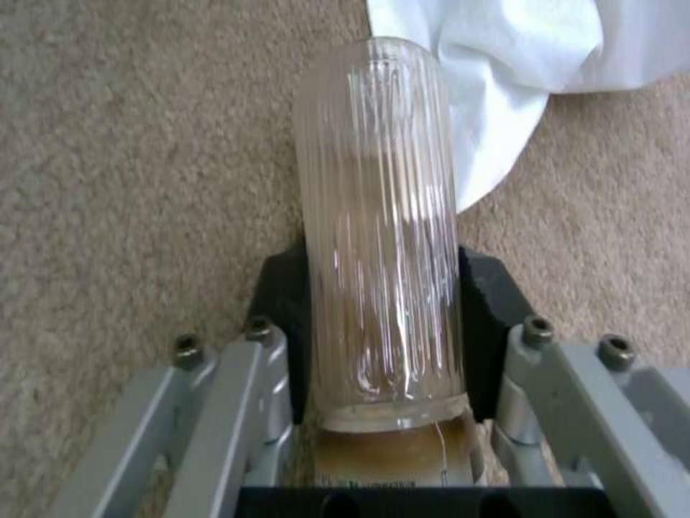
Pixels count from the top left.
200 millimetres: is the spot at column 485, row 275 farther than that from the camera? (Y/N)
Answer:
N
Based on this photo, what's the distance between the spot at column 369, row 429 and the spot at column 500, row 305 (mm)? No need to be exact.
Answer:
42 millimetres
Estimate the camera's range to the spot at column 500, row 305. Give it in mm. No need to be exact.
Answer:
91 millimetres
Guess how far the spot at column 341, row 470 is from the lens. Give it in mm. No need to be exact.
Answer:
93 millimetres
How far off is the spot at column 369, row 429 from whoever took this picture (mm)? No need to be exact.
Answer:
93 millimetres
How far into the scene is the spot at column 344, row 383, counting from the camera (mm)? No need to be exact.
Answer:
97 millimetres
